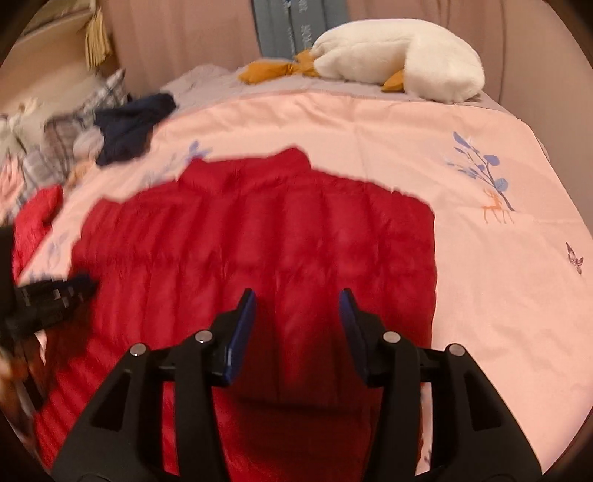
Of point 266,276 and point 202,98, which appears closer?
point 266,276

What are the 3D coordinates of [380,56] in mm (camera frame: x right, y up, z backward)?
(200, 425, -388)

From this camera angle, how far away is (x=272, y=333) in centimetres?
11.7

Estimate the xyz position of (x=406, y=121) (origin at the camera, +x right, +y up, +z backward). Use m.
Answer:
(0.218, 0.226, -0.371)

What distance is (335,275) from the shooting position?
134 mm

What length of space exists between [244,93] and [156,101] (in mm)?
271

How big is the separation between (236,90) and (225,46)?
0.672 meters

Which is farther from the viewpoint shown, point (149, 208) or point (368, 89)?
point (368, 89)

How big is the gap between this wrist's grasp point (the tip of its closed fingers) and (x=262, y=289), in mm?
23

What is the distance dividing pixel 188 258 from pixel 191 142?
17.11 inches

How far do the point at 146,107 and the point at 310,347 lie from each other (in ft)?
2.241

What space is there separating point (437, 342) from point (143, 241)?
258mm

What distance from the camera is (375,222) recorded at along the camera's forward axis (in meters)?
0.152

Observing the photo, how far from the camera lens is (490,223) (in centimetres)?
20.0

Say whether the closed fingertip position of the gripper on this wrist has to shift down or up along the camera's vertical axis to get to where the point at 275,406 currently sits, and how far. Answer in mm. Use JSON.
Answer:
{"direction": "down", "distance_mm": 57}

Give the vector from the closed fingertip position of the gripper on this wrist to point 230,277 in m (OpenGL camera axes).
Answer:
(-0.044, 0.010, -0.011)

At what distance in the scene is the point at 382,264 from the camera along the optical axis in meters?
0.134

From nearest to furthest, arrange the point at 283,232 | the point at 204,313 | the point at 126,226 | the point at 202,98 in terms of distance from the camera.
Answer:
1. the point at 204,313
2. the point at 283,232
3. the point at 126,226
4. the point at 202,98

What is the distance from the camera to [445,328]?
143 millimetres

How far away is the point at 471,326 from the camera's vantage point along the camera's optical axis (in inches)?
5.38

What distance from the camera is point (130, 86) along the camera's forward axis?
977 millimetres

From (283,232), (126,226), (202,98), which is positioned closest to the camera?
(283,232)

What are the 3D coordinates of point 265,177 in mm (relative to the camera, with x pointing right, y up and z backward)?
(-37, 68, -261)

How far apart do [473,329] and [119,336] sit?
10.87 inches

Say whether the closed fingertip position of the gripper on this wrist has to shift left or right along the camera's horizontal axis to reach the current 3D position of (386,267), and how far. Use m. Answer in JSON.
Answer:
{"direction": "right", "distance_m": 0.054}

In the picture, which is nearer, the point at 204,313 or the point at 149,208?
the point at 204,313

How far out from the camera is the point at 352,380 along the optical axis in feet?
0.330
